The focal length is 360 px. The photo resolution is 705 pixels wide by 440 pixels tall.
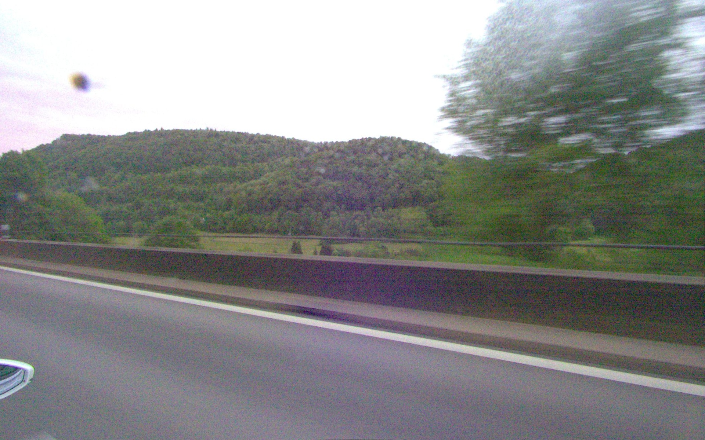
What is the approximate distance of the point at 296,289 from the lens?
7.22 m

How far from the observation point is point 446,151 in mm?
26962

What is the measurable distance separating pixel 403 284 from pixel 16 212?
98.0m

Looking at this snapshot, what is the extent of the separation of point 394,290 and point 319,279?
1574 mm

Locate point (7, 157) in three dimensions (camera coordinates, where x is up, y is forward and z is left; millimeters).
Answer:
(13326, 71626, 68694)

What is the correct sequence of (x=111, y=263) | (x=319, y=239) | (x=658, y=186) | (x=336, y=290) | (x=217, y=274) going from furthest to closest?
(x=658, y=186), (x=111, y=263), (x=217, y=274), (x=319, y=239), (x=336, y=290)

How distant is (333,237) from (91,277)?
7990 mm

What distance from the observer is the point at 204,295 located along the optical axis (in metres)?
7.67

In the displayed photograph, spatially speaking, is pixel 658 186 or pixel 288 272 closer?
pixel 288 272

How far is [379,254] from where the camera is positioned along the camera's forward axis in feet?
21.2

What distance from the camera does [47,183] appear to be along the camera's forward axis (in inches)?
3071

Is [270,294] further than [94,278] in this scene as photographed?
No

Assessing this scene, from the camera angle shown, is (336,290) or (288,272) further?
(288,272)

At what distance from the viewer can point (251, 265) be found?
790 cm

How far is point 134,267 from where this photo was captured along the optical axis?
1049cm

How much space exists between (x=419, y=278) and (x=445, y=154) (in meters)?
23.2

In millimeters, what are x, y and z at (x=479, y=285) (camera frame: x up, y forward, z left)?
(-839, 5344, -1876)

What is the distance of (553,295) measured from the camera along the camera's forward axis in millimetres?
4822

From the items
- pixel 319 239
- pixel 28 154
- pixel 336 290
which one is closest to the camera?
pixel 336 290

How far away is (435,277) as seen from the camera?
5.70 m

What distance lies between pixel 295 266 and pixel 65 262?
10893 millimetres

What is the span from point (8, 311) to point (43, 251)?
9.46 m

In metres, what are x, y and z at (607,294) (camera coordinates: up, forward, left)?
(-0.82, 4.54, -3.21)
